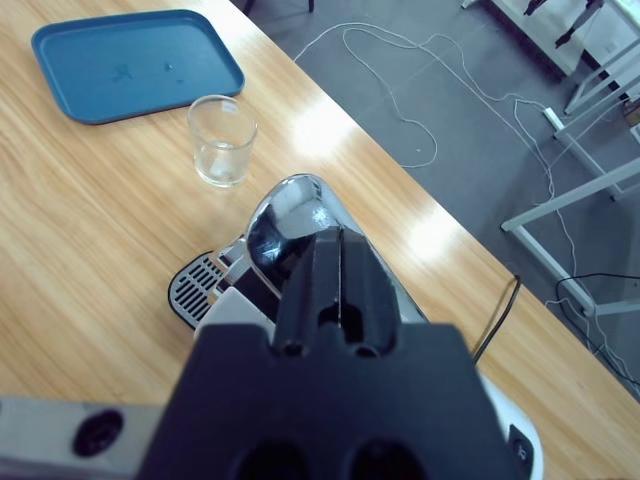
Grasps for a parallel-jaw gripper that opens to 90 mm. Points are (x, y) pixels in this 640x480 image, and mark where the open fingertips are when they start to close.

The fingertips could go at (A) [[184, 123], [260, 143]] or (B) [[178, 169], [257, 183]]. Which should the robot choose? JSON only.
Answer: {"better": "A", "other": "slips"}

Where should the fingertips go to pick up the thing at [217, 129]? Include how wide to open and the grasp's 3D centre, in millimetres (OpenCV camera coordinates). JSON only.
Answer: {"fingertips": [[180, 131], [261, 145]], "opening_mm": 90, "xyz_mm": [-123, -135, 346]}

